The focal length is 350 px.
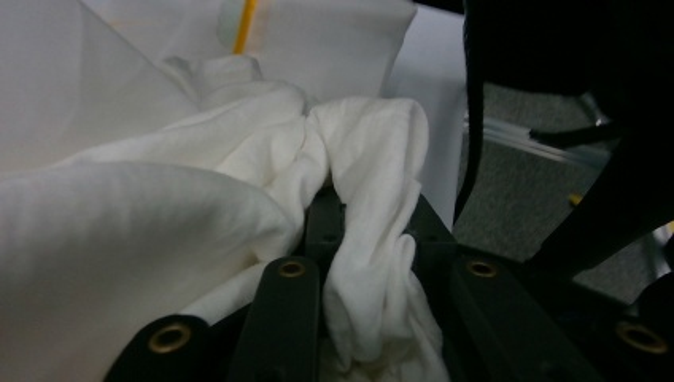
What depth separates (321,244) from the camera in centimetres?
8.9

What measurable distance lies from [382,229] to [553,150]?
129.3 cm

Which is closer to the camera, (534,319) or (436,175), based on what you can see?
(534,319)

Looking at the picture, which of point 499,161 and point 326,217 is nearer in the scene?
point 326,217

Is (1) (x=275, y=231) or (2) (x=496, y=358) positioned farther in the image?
(1) (x=275, y=231)

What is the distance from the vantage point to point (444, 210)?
0.206 metres

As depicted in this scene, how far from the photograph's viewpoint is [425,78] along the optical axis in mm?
261

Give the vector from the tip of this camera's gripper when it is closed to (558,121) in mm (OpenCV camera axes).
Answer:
(787, -258, 1119)

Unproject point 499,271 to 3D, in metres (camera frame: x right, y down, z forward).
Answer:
(0.034, 0.017, 0.071)

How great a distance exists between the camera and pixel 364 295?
0.263ft

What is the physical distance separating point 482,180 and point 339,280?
1.069 metres

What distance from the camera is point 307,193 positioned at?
0.387 feet

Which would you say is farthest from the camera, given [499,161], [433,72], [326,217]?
[499,161]

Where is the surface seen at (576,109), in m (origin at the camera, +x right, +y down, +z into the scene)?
(0.895, -0.308, 1.281)

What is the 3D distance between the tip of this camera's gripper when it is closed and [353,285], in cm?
3.6

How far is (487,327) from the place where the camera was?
5.6cm

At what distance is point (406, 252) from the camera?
0.088 m

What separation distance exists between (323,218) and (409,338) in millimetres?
40

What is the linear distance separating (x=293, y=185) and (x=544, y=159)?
124.2 cm

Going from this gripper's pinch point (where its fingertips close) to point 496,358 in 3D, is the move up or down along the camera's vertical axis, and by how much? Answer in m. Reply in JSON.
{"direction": "down", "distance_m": 0.018}

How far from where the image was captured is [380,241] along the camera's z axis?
0.089 meters

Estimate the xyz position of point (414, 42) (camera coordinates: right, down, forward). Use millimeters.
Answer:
(63, -121, 280)

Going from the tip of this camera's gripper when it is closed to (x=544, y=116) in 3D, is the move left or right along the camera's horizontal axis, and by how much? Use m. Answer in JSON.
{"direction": "right", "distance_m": 0.735}

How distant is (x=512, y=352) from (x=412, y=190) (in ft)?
0.191

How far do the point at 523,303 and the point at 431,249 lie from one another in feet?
0.090

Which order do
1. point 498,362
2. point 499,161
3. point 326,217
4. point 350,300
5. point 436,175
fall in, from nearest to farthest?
point 498,362
point 350,300
point 326,217
point 436,175
point 499,161

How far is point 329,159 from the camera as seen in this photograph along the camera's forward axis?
0.125 meters
